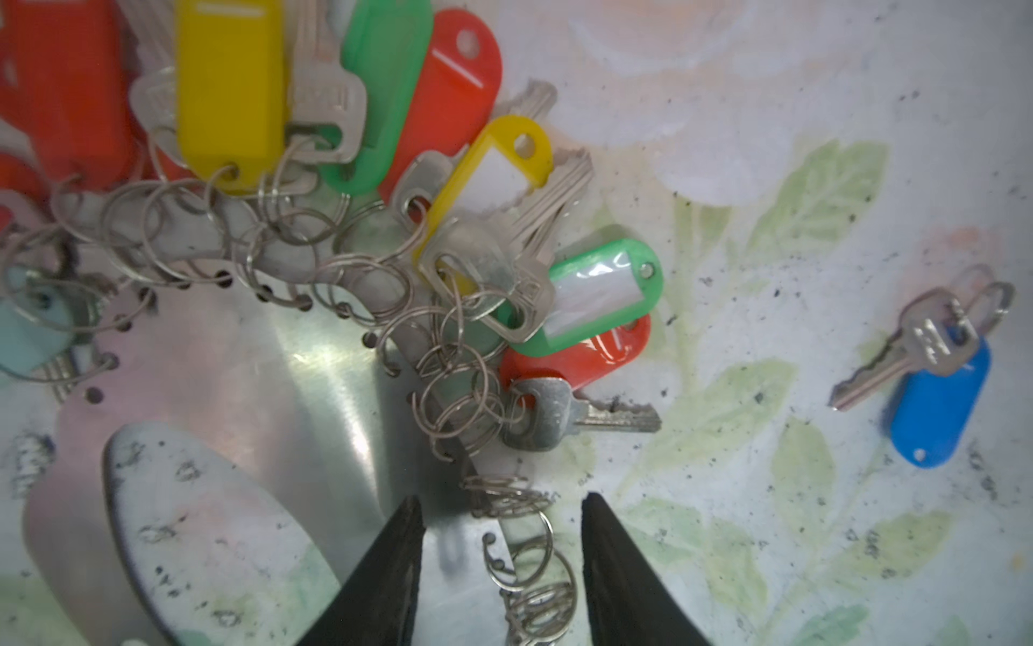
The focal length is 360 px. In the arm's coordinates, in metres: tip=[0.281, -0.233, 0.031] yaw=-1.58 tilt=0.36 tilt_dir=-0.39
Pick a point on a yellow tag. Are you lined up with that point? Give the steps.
Yellow tag: pixel (231, 90)
Going straight down, the gripper lands at: (491, 475)
Offset right in the image ≈ -0.059 m
Offset up in the image ≈ 0.098 m
Image right, in the arm's axes = (cos(yaw), sin(yaw)) = (cos(-1.58), sin(-1.58)) = (-0.009, -1.000)
Image up, in the arm's axes = (-sin(yaw), cos(yaw)) = (1.000, -0.009)
Move = offset right · image right + offset up · image up = -0.059 · (-0.009, -1.000) + 0.098 · (1.000, -0.009) = (0.099, 0.058) m
New position = tip + move = (0.281, -0.233) + (0.099, 0.058) = (0.380, -0.175) m
Distance to move = √(0.099² + 0.058²) = 0.115 m
Lined up (within 0.02 m)? 0.115 ≥ 0.02, so no
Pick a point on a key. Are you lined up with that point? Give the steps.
Key: pixel (565, 415)
Going straight down, the gripper lands at: (491, 475)
Offset right in the image ≈ 0.023 m
Offset up in the image ≈ 0.018 m
Image right, in the arm's axes = (cos(yaw), sin(yaw)) = (cos(-1.58), sin(-1.58)) = (-0.009, -1.000)
Image up, in the arm's axes = (-sin(yaw), cos(yaw)) = (1.000, -0.009)
Move = offset right · image right + offset up · image up = 0.023 · (-0.009, -1.000) + 0.018 · (1.000, -0.009) = (0.018, -0.023) m
New position = tip + move = (0.281, -0.233) + (0.018, -0.023) = (0.299, -0.256) m
Distance to move = √(0.018² + (-0.023)²) = 0.029 m
Lined up (within 0.02 m)? 0.029 ≥ 0.02, so no
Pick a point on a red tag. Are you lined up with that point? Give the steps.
Red tag: pixel (460, 77)
Going straight down, the gripper lands at: (491, 475)
Offset right in the image ≈ -0.008 m
Offset up in the image ≈ 0.105 m
Image right, in the arm's axes = (cos(yaw), sin(yaw)) = (cos(-1.58), sin(-1.58)) = (-0.009, -1.000)
Image up, in the arm's axes = (-sin(yaw), cos(yaw)) = (1.000, -0.009)
Move = offset right · image right + offset up · image up = -0.008 · (-0.009, -1.000) + 0.105 · (1.000, -0.009) = (0.105, 0.007) m
New position = tip + move = (0.281, -0.233) + (0.105, 0.007) = (0.386, -0.226) m
Distance to move = √(0.105² + 0.007²) = 0.105 m
Lined up (within 0.02 m)? 0.105 ≥ 0.02, so no
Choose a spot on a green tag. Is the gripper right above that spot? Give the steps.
Green tag: pixel (385, 46)
Going straight down, the gripper lands at: (491, 475)
Offset right in the image ≈ -0.025 m
Offset up in the image ≈ 0.110 m
Image right, in the arm's axes = (cos(yaw), sin(yaw)) = (cos(-1.58), sin(-1.58)) = (-0.009, -1.000)
Image up, in the arm's axes = (-sin(yaw), cos(yaw)) = (1.000, -0.009)
Move = offset right · image right + offset up · image up = -0.025 · (-0.009, -1.000) + 0.110 · (1.000, -0.009) = (0.110, 0.024) m
New position = tip + move = (0.281, -0.233) + (0.110, 0.024) = (0.391, -0.209) m
Distance to move = √(0.110² + 0.024²) = 0.113 m
Lined up (within 0.02 m)? 0.113 ≥ 0.02, so no
